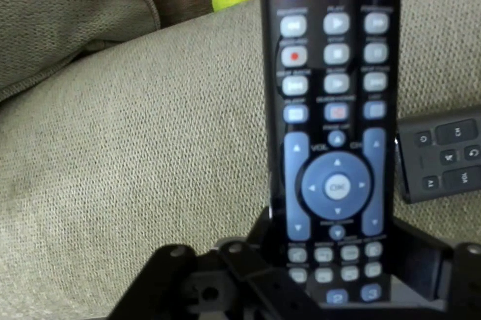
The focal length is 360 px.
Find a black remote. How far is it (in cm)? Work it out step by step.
Pixel: (337, 186)
Endpoints: (269, 151), (393, 151)
Size in pixels = 393 − 269 = 124 px
True size ≈ 5.0 cm
Distance = focal length × true size ÷ size in pixels = 360 × 5.0 ÷ 124 = 14.5 cm
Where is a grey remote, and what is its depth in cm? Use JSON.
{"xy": [471, 147], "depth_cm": 19.8}
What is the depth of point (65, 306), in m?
0.333
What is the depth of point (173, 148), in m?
0.265
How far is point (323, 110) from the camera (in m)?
0.139
